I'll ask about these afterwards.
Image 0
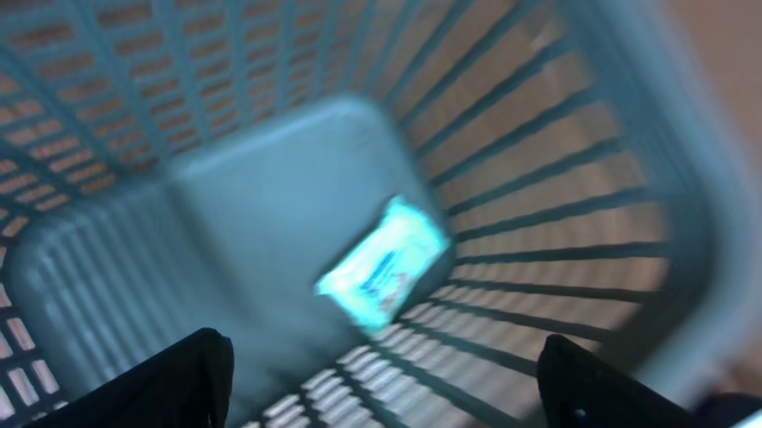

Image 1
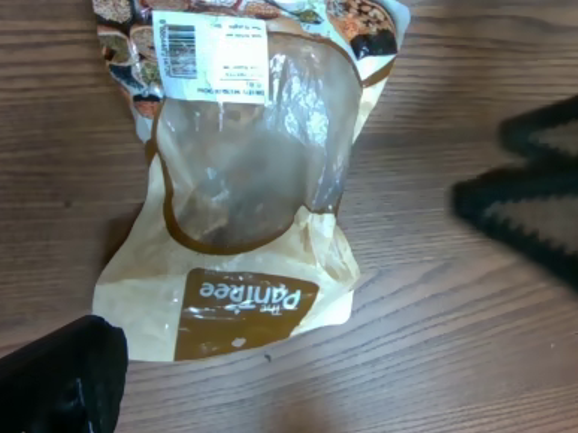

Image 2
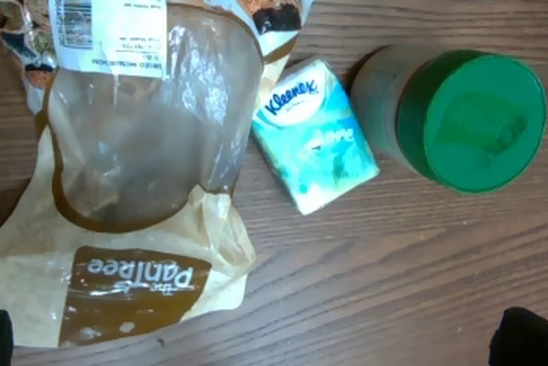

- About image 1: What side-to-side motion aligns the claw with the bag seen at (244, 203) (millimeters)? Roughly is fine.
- left 55mm
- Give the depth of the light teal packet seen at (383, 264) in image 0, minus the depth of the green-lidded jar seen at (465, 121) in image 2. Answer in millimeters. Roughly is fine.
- 140mm
